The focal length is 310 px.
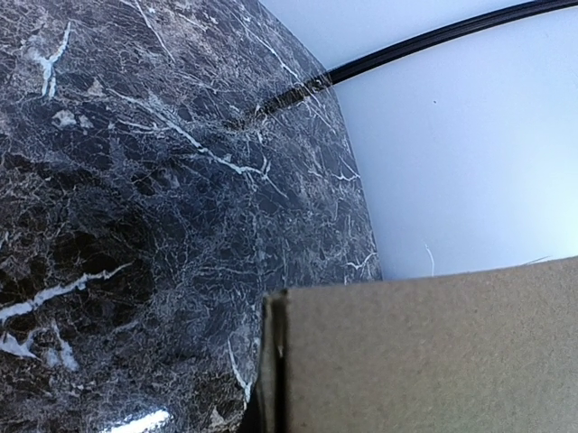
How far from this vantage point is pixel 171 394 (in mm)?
165

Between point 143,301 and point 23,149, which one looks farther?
point 143,301

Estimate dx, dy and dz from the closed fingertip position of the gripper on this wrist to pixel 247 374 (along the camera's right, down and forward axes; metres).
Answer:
(-0.029, 0.073, 0.136)

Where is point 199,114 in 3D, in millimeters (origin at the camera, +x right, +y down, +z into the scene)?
(-74, -93, 261)

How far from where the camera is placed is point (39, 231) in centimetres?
12.6

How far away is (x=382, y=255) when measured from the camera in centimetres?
71.2

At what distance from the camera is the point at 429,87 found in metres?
0.672

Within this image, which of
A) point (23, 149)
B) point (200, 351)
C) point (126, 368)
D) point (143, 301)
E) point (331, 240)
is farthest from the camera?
point (331, 240)

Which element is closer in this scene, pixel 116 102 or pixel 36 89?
pixel 36 89

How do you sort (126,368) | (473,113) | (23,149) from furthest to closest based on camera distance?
(473,113), (126,368), (23,149)

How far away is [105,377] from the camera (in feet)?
0.440

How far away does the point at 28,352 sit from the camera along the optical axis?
10.4 cm

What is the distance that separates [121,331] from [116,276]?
1.26 inches

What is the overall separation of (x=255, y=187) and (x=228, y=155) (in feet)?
0.144

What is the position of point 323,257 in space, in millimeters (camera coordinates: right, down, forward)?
(56, 52, 404)

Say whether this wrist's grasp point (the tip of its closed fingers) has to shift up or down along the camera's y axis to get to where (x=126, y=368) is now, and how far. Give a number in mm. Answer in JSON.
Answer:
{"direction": "down", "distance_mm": 32}

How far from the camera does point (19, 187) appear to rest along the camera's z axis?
0.120 m

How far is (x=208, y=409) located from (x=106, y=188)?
16.2 centimetres

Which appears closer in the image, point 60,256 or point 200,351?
point 60,256

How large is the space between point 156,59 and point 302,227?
24.7 centimetres

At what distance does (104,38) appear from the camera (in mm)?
182

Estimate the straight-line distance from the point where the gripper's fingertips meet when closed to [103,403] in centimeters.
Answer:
11.4

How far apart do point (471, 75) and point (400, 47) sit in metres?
0.201

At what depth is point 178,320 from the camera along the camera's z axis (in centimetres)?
18.9

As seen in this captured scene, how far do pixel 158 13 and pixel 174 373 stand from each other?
310 mm

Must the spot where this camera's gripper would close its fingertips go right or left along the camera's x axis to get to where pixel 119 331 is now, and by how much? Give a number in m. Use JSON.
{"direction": "left", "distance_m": 0.094}

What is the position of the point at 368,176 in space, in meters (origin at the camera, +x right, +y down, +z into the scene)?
(0.216, -0.104, 0.748)
